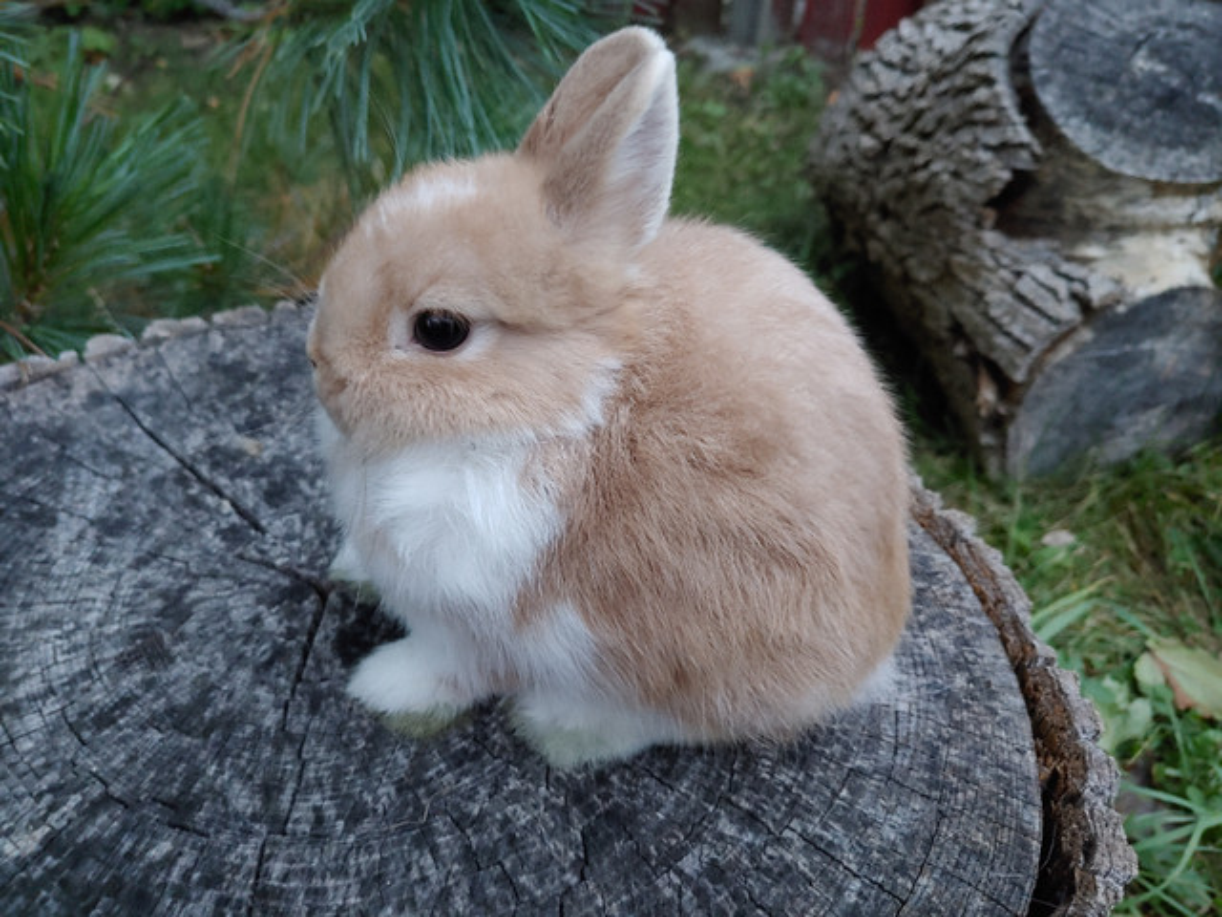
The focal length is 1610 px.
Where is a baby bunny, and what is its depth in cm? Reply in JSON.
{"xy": [602, 442], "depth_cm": 34.4}
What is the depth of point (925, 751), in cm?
37.7
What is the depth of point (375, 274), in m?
0.337
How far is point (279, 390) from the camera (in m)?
0.470
